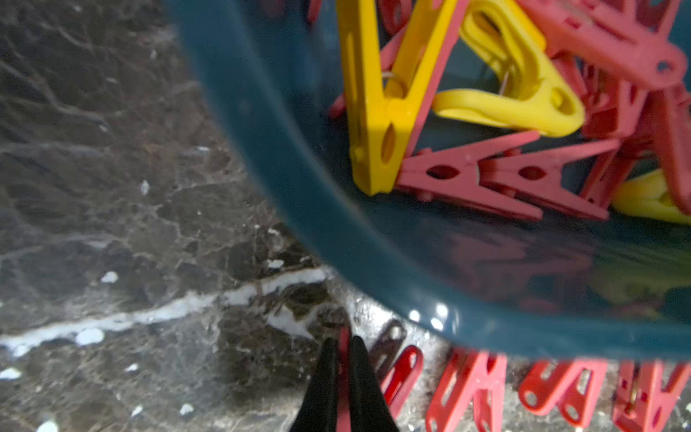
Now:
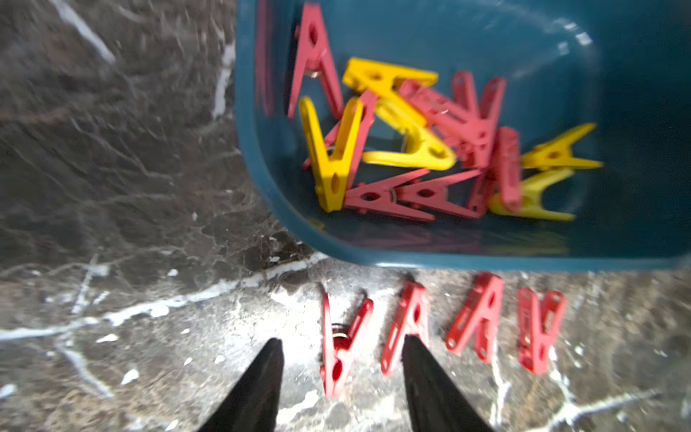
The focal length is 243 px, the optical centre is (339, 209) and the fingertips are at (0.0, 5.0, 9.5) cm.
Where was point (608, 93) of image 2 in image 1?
out of view
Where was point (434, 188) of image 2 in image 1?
[545, 165]
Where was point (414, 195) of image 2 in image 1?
[513, 175]
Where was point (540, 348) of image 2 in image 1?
[655, 411]
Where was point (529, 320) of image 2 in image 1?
[643, 372]
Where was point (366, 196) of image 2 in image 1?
[435, 170]
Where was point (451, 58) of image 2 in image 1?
out of view
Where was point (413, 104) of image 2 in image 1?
[530, 9]
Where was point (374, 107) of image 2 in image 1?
[464, 8]
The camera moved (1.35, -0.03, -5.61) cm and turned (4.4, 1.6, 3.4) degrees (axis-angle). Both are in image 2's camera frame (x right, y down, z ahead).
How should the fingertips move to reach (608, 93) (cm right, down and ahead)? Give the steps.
In image 1: out of view, so can't triangulate
Estimated depth: about 17.0 cm
Right of the camera: about 18.9 cm
Down from the camera: about -7.6 cm
From the fingertips = (right, down, depth) - fingertips = (18.9, -7.6, 17.0) - (0.0, 5.0, 9.5) = (18.9, -12.6, 7.5) cm
If I closed now, would that point be between the fingertips? no
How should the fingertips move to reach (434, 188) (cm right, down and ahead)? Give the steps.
In image 1: (545, 165)
Lens distortion: small
With the camera's turn undone = (545, 165) rotated by (-4.4, -1.6, -3.4) degrees = (529, 173)
Disparity in x = 529 - 434 = 95 px
Pixels from centre = 529 - 339 = 190 px
Depth = (focal length * move right - pixels from centre * move ahead) / disparity = (243 * 1.35 - 190 * (-5.61)) / 95 = (328.05 - (-1065.9)) / 95 = 1393.95 / 95 = 14.7 cm
Right of the camera = (x - centre x) * depth / focal length = (434 - 339) * 14.7 / 243 = 5.7 cm
Down from the camera = (y - centre y) * depth / focal length = (188 - 209) * 14.7 / 243 = -1.3 cm
From the fingertips = (right, down, depth) - fingertips = (5.7, -1.3, 14.7) - (0.0, 5.0, 9.5) = (5.7, -6.3, 5.2) cm
If I closed now, would that point be between the fingertips? no
